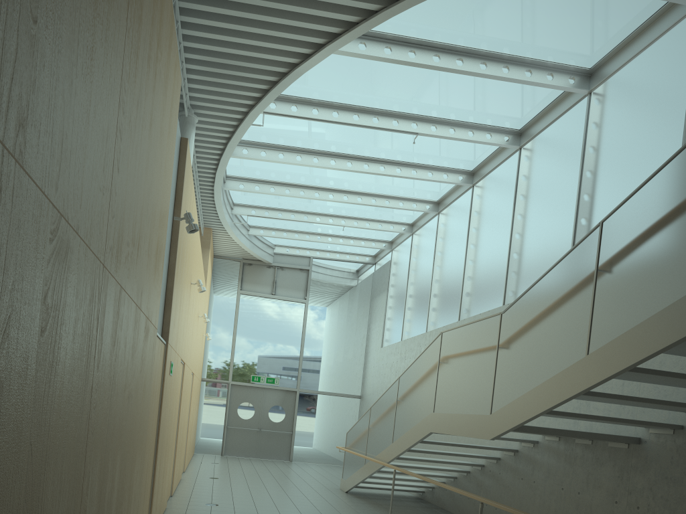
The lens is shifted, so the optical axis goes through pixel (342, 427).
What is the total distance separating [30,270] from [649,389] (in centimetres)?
563

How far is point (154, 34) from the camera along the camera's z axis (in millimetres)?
3228

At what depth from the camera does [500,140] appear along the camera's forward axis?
346 inches

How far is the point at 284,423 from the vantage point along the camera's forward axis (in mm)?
16833

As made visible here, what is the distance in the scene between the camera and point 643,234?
12.2 feet

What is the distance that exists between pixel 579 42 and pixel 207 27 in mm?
4185

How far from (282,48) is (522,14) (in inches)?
102

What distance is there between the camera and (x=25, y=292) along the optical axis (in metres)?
1.60

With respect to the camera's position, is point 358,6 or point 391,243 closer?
point 358,6

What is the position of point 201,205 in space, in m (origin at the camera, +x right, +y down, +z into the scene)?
(-2.86, -4.50, 11.53)

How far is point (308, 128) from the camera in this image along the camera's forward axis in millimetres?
8967

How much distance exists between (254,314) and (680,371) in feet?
42.1

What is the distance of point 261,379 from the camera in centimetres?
1652

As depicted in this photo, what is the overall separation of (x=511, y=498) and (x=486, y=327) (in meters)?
3.12

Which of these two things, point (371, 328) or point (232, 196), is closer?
point (232, 196)

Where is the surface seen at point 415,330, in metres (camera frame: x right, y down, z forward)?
(1.64, -2.21, 12.98)

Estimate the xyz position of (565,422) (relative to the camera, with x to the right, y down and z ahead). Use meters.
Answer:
(2.72, -0.06, 6.97)

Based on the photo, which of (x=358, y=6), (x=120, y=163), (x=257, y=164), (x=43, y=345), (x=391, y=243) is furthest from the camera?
(x=391, y=243)

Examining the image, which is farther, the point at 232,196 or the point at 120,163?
the point at 232,196

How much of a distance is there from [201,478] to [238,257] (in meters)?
7.80

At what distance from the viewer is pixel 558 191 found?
7.69 metres

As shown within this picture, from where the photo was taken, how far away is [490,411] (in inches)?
219

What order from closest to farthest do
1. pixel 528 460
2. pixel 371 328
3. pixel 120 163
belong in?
pixel 120 163 → pixel 528 460 → pixel 371 328
